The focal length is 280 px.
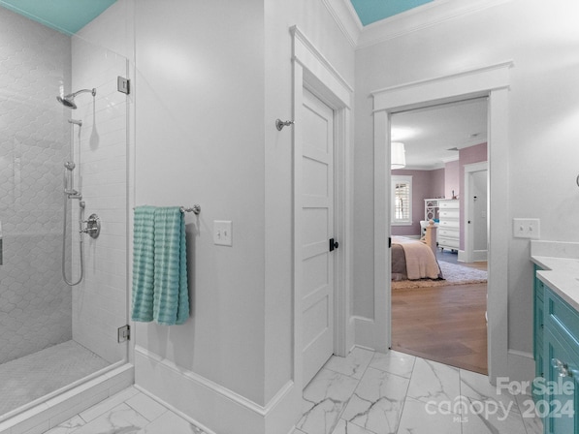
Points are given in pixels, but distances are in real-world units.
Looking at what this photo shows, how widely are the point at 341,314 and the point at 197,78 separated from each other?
77.1 inches

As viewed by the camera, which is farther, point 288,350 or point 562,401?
point 288,350

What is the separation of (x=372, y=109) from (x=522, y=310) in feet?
6.03

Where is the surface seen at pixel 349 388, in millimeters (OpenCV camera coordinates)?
(402, 1152, 1847)

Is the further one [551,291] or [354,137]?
[354,137]

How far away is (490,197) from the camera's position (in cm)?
196

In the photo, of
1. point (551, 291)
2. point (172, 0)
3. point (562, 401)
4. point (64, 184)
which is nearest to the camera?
point (562, 401)

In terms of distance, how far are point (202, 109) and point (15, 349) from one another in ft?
7.15

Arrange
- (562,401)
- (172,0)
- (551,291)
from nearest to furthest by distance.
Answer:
(562,401)
(551,291)
(172,0)

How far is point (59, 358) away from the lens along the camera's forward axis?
197 cm

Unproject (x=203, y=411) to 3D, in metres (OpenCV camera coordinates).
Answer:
(-0.48, 1.08, 1.52)

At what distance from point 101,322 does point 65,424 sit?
66 centimetres

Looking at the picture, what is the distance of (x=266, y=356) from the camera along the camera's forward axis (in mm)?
1335

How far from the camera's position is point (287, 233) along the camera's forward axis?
150 centimetres

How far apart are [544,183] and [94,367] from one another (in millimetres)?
3285

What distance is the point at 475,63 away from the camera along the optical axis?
1994 millimetres

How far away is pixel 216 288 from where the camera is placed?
1.47 m

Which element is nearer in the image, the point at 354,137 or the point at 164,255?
the point at 164,255

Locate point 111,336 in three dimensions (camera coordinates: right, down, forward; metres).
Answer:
(-1.29, 0.87, 1.98)

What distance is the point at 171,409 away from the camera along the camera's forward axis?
1.64m

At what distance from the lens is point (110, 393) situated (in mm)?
1748

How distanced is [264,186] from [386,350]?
187 cm

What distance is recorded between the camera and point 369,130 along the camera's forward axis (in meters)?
2.37
